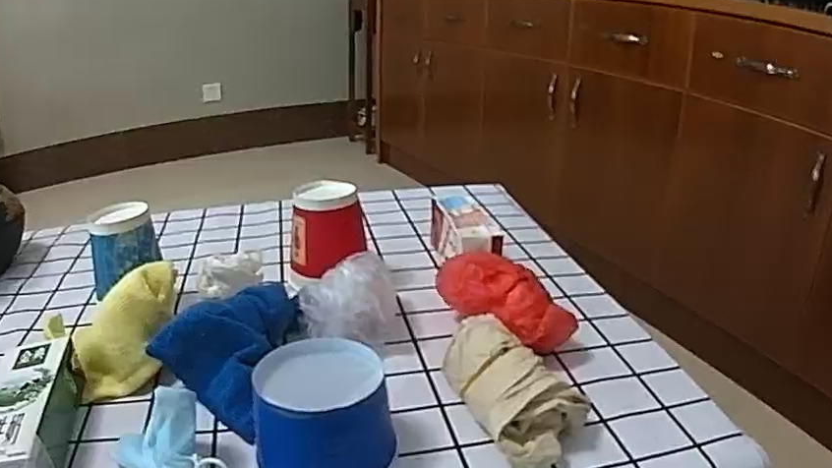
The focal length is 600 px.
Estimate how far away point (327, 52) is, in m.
2.664
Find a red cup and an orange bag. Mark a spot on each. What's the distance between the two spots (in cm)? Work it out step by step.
Red cup: at (328, 220), depth ≈ 46.1 cm
Orange bag: at (498, 286), depth ≈ 40.6 cm
Gap in the image plane ≈ 13.6 cm
Depth gap = 46.1 - 40.6 = 5.5 cm
Total distance = √(gap in the image plane² + depth gap²) = √(13.6² + 5.5²) = 14.7 cm
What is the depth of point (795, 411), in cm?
102.8
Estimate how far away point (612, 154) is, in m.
1.335
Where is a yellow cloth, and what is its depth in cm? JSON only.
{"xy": [110, 348], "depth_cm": 36.1}
